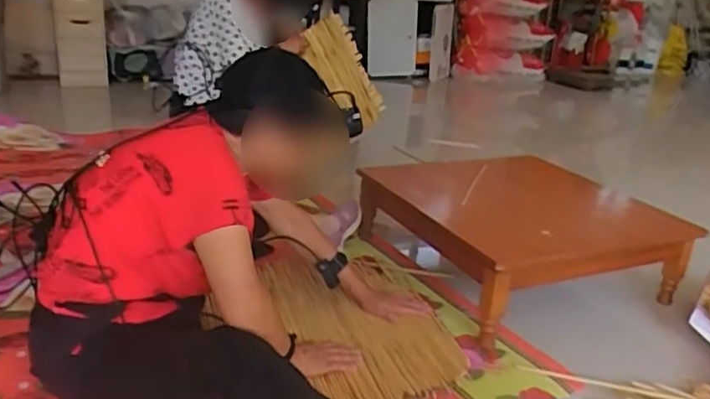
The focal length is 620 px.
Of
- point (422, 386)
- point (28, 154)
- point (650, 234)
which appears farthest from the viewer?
point (28, 154)

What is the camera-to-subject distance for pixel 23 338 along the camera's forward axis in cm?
134.9

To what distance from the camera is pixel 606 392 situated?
1316 mm

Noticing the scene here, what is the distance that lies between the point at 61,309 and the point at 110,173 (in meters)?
0.258

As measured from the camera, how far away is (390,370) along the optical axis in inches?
51.06

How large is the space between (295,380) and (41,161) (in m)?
1.859

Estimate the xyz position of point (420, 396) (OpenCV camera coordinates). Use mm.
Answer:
(132, 394, 1243)

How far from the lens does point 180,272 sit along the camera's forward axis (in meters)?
1.117

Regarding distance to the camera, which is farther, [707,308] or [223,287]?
[707,308]

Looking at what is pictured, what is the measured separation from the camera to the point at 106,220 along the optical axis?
1.088 metres

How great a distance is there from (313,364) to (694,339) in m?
1.149

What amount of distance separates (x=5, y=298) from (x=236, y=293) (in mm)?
754

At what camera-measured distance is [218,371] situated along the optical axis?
1053 mm

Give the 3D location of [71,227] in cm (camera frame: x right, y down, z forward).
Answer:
(-49.2, 4.9, 107.2)

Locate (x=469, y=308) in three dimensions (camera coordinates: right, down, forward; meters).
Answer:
(0.318, 0.304, 1.727)

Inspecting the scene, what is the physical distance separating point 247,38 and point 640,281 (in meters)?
1.491

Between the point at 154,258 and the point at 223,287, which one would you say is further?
the point at 154,258

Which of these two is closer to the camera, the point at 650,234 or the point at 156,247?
the point at 156,247

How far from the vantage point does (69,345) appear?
43.05 inches

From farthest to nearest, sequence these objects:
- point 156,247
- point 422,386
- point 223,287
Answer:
point 422,386 > point 156,247 > point 223,287

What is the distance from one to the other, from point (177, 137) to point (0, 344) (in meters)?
0.704

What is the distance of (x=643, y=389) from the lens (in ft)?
4.317

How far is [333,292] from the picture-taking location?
5.053ft
